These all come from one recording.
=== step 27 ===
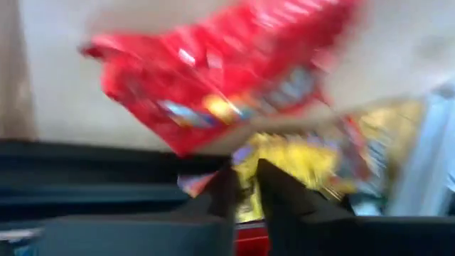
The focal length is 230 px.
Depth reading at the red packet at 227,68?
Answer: About 7.4 centimeters.
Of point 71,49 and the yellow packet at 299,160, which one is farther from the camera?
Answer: The yellow packet at 299,160.
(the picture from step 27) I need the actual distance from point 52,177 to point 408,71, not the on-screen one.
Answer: About 18.3 centimeters.
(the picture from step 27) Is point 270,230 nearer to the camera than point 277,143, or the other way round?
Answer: Point 270,230.
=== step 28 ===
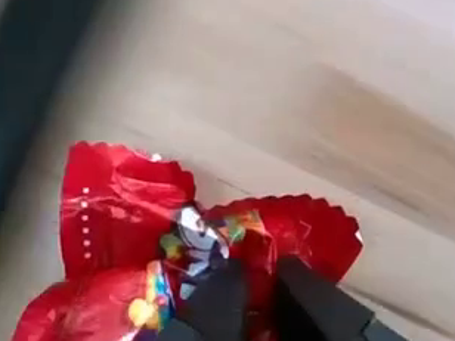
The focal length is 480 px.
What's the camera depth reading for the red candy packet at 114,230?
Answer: About 9.4 centimeters.
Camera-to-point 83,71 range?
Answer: About 11.9 centimeters.
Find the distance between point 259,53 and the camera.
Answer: About 11.6 centimeters.
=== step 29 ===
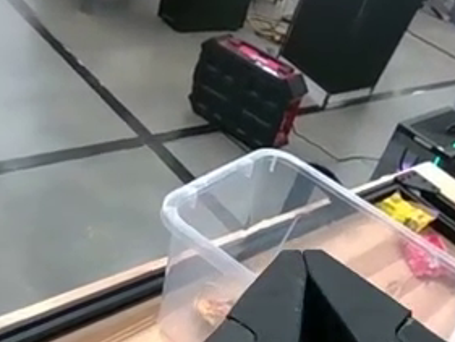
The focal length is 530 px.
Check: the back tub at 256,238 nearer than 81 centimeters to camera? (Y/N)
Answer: Y.
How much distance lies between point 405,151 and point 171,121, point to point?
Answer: About 123.3 centimeters.
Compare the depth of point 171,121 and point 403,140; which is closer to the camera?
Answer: Point 403,140.
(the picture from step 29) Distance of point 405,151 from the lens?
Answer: About 204.1 centimeters.
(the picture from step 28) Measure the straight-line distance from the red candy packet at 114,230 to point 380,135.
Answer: About 6.4 centimeters.
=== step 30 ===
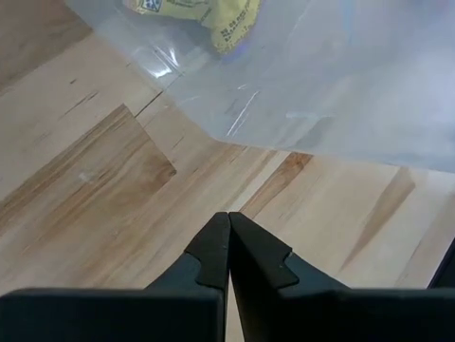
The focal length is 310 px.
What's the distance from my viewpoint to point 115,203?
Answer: About 14.6 centimeters.
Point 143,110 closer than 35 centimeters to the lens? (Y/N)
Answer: Y.
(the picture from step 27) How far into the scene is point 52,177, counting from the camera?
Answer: About 10.5 centimeters.
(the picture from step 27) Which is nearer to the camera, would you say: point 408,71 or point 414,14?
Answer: Point 414,14.
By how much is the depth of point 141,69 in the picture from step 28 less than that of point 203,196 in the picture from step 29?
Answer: 36.9 centimeters.
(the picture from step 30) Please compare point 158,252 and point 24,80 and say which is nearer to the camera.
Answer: Point 24,80.
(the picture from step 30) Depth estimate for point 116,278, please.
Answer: About 14.8 centimeters.
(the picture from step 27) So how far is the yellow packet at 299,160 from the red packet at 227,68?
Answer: About 6.8 centimeters.
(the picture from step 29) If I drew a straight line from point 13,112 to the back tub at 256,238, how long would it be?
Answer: About 217.4 centimeters.
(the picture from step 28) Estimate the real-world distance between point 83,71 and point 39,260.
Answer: About 4.8 centimeters.
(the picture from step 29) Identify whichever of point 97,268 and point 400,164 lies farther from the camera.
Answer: Point 400,164.
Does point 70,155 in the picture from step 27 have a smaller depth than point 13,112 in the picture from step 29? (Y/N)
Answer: Y.
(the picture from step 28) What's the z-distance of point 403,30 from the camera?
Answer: About 11.3 centimeters.
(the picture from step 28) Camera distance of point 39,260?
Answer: About 11.6 centimeters.
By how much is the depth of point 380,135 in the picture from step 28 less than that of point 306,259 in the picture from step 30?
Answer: 10.8 centimeters.
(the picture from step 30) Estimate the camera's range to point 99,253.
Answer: About 14.3 centimeters.
